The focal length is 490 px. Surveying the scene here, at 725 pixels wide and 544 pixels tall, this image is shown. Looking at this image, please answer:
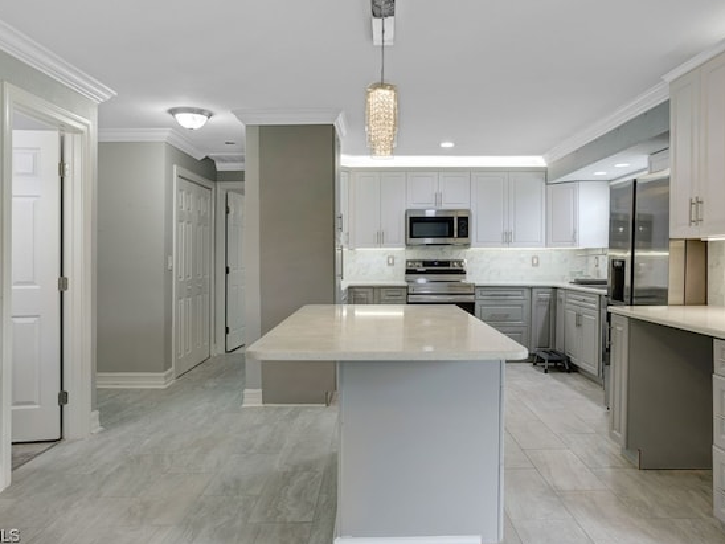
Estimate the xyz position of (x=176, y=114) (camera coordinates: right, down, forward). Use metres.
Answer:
(-1.44, -1.22, 3.79)

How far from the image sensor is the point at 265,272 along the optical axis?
12.9 ft

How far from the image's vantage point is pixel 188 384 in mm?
4599

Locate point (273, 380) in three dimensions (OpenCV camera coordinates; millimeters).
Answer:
(-715, 866, 3944)

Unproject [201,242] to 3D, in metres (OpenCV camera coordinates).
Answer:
(-1.81, -0.33, 5.54)

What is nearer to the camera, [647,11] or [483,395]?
[483,395]

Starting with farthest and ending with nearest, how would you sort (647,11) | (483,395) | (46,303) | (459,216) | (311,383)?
(459,216) > (311,383) > (46,303) > (647,11) > (483,395)

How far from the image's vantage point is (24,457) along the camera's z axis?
2.90 meters

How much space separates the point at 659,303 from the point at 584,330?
1665mm

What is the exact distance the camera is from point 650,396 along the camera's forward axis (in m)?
2.84

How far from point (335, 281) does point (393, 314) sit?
1.48 m

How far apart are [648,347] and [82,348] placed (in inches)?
137

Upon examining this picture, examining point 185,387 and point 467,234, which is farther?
point 467,234

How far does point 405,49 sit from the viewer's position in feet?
8.99

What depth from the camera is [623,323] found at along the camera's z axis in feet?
9.63

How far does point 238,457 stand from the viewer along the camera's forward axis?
2.94 m

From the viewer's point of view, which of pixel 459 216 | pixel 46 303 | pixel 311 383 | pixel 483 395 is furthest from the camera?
pixel 459 216

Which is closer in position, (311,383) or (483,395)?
(483,395)

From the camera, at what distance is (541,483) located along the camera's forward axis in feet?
8.59

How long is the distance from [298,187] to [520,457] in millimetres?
2483

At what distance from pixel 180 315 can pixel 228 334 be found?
1251 millimetres

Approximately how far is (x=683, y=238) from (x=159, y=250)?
13.3ft

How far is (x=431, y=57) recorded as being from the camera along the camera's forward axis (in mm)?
2850
